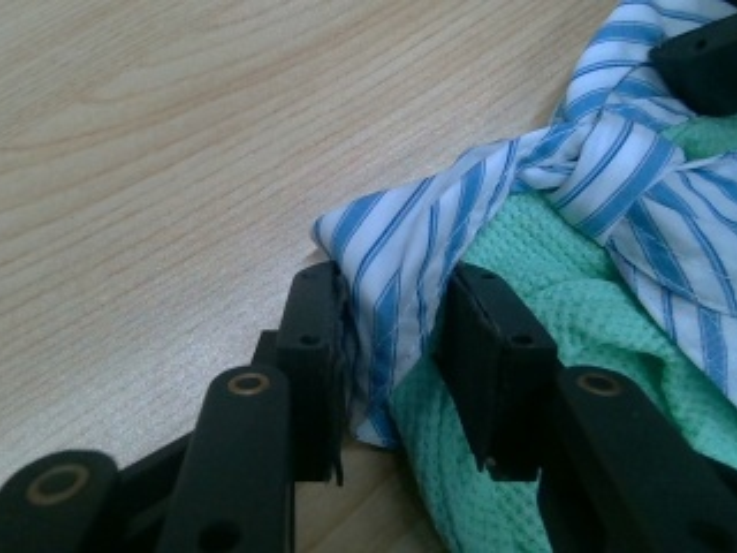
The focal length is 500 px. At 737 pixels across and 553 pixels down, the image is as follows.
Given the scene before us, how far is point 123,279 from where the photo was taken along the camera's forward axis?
10.8 cm

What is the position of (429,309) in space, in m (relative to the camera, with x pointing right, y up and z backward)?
(0.010, -0.005, -0.083)

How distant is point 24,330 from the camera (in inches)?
4.03

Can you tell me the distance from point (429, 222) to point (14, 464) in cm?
9.5

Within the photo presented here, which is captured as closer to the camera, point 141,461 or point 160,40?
point 141,461

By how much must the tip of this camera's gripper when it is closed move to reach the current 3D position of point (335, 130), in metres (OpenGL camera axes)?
(-0.012, 0.044, -0.009)

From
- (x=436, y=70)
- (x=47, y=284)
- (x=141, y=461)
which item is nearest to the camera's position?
(x=141, y=461)

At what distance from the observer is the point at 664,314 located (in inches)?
4.05

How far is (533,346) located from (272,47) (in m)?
0.100

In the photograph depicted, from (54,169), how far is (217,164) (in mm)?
37

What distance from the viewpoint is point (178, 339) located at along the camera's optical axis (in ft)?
0.349

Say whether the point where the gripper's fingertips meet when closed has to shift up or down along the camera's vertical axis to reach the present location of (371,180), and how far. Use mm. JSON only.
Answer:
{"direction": "up", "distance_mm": 31}

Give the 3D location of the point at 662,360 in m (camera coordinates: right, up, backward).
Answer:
(0.059, -0.017, -0.104)

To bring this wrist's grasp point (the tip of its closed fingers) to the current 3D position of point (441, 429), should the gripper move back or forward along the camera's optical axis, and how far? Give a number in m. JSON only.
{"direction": "back", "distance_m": 0.026}

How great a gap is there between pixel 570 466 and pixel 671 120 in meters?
0.094

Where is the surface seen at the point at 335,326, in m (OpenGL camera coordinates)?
(-0.005, -0.008, -0.079)

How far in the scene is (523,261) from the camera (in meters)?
0.096

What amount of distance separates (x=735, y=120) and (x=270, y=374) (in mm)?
122

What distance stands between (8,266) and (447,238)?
0.311 ft

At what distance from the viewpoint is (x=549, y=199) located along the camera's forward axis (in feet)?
0.339

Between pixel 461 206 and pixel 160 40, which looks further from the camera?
pixel 160 40

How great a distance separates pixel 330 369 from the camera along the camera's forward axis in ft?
0.236

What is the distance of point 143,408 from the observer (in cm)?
10.2

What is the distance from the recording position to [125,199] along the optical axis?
4.41 inches

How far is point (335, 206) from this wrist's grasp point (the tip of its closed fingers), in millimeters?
27

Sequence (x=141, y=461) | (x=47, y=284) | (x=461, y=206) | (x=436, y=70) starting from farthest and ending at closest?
(x=436, y=70) → (x=47, y=284) → (x=461, y=206) → (x=141, y=461)
